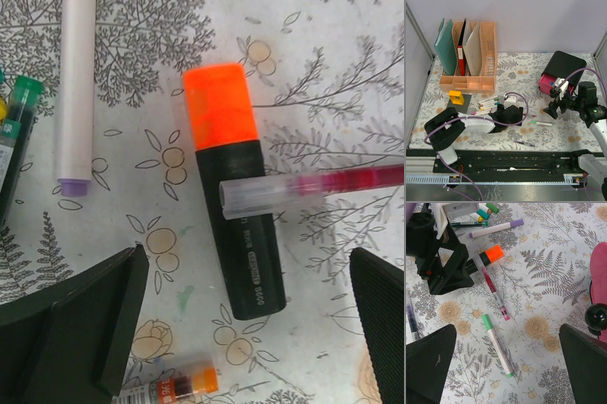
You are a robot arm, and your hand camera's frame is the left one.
What's the distance from the claw tips to the orange cap at (220, 110)? Round it. Don't use digits.
Six centimetres.
